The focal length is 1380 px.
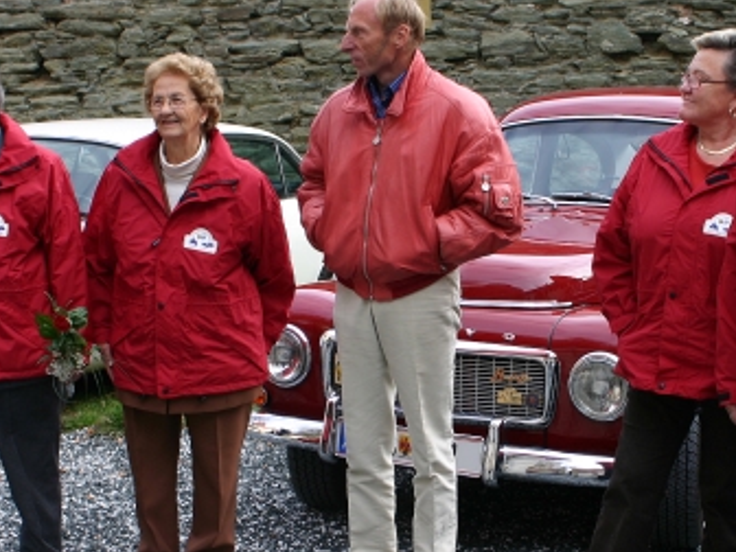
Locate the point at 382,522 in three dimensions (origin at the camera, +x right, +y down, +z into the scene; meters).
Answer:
(0.05, 0.79, 4.38)

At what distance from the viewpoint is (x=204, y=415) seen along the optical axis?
4499 millimetres

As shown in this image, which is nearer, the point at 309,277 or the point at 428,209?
the point at 428,209

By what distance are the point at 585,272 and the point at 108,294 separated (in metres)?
1.71

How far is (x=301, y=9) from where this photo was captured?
448 inches

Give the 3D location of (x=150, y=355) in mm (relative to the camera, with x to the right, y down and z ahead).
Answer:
(-692, 255, 4414)

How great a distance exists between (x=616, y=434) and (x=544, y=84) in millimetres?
6654

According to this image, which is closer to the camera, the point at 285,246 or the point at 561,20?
the point at 285,246

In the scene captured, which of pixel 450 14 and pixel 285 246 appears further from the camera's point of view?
pixel 450 14

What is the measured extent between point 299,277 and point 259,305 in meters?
3.03

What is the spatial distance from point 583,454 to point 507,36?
6783 millimetres

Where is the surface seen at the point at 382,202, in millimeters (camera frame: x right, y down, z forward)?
(43, -215, 4073)

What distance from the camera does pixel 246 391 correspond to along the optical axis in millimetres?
4520

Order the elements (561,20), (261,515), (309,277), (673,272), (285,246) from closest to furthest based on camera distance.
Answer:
(673,272), (285,246), (261,515), (309,277), (561,20)

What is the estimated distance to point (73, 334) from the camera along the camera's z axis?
425cm

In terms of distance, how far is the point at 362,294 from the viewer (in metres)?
4.17

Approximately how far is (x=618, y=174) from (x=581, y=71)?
5303 millimetres

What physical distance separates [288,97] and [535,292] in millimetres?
6878

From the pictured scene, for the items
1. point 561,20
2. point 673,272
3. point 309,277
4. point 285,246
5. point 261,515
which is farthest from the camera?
point 561,20

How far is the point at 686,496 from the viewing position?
15.5 feet

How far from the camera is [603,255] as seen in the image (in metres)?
4.07

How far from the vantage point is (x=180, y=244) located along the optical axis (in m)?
4.43

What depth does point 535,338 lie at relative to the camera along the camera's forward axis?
15.3 ft
